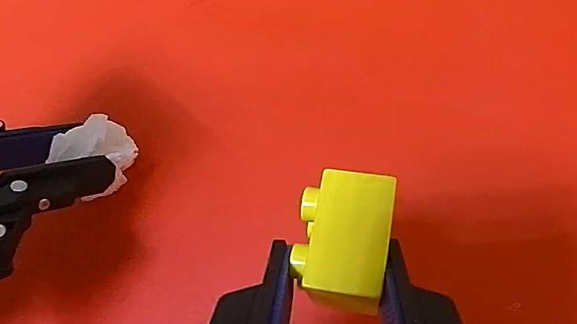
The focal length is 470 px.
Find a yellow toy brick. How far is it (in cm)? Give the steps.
Location: (346, 212)
Edges: (307, 234), (387, 246)
Size in pixels = √((387 − 307)² + (246 − 234)²) = 81 px
Real size ≈ 2.0 cm
Depth = focal length × real size ÷ size in pixels = 470 × 2.0 ÷ 81 = 11.6 cm
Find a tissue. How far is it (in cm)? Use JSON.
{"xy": [98, 137], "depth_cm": 19.0}
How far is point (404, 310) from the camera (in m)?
0.093
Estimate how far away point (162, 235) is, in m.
0.201
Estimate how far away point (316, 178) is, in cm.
20.8
